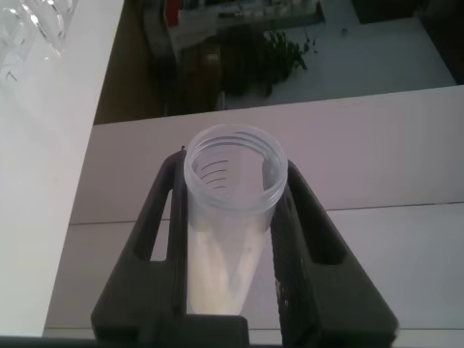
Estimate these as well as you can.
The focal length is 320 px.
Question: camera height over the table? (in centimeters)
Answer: 21.9 cm

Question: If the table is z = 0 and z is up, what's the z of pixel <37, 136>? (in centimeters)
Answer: 0.0 cm

